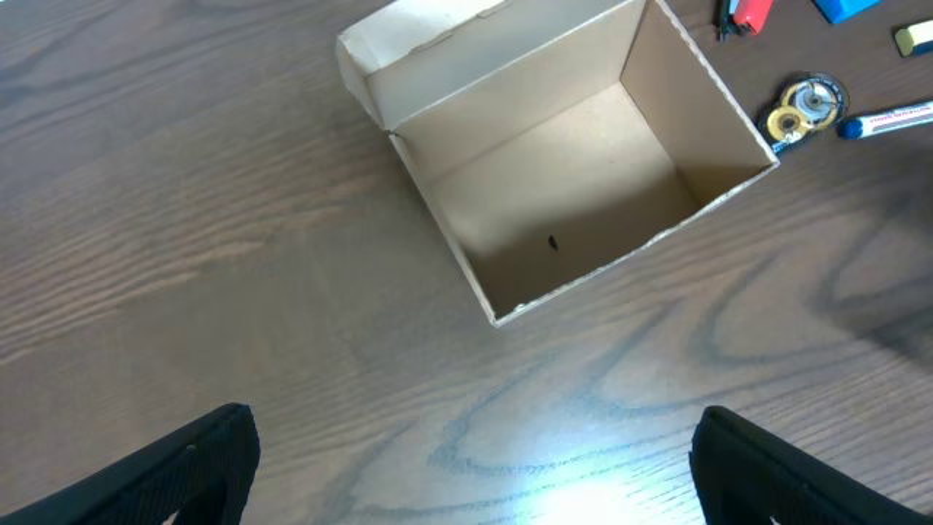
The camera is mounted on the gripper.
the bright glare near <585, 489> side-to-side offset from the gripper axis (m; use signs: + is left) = -0.08
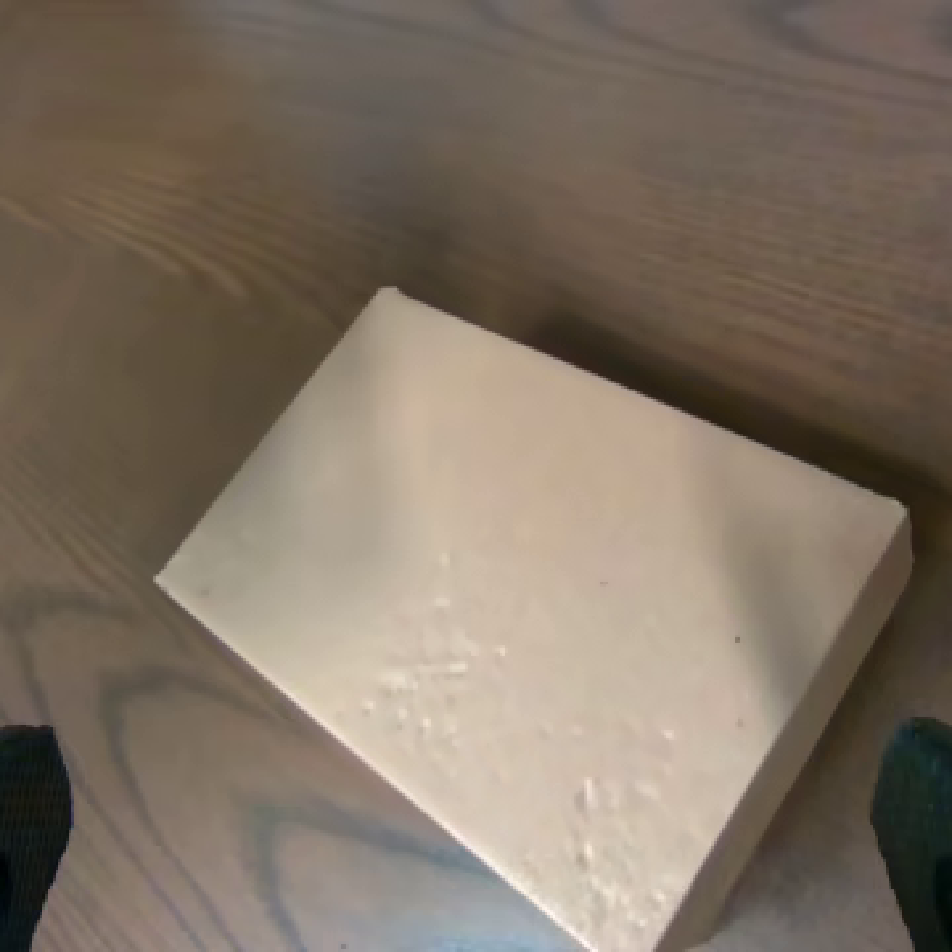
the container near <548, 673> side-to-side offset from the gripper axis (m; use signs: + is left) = -0.02
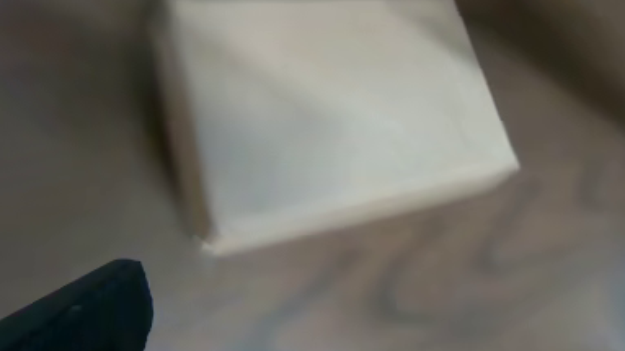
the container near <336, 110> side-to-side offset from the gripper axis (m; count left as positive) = +0.03
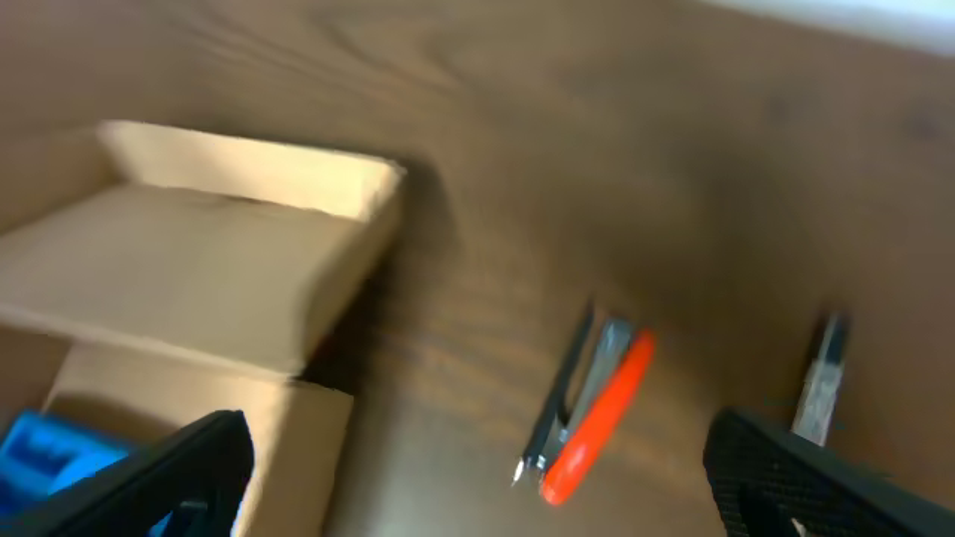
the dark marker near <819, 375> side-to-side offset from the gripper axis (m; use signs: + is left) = -0.19
